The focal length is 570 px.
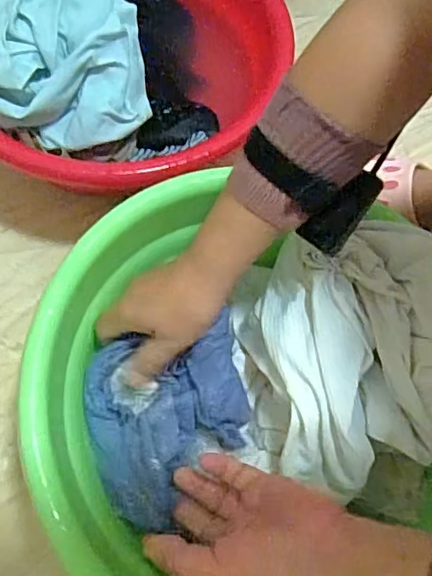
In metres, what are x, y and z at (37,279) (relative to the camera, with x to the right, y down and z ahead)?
(-0.185, -0.013, 0.568)

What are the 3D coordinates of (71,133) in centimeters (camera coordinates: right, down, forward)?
(-13.6, -14.7, 50.1)

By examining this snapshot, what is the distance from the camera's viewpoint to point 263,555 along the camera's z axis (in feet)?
1.18

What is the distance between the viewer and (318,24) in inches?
29.65

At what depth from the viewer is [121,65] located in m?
0.49

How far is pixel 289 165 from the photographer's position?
375 mm

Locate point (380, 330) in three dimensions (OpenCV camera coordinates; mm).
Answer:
(123, 27, 459)

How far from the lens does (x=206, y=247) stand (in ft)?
1.40

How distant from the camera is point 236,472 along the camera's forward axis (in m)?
0.44

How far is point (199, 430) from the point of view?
1.634ft

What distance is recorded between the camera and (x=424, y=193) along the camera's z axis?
0.59 metres

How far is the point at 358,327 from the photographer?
46.1 cm

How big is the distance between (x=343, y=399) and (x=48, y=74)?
0.36 metres
